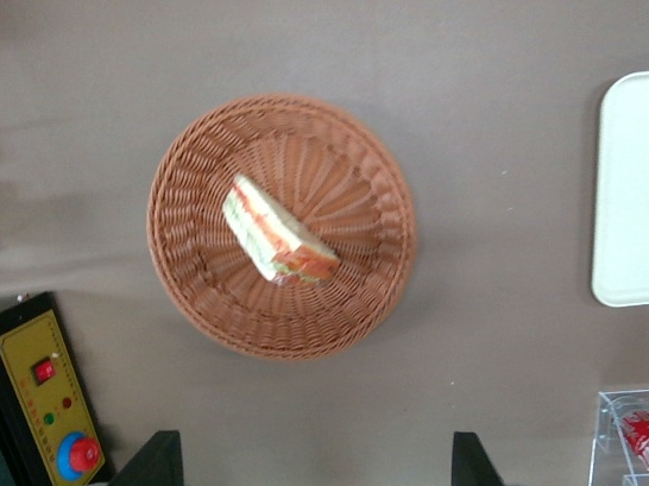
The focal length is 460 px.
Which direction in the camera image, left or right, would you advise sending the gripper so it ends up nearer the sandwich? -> Left.
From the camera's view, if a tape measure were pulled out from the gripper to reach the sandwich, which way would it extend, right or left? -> Left.
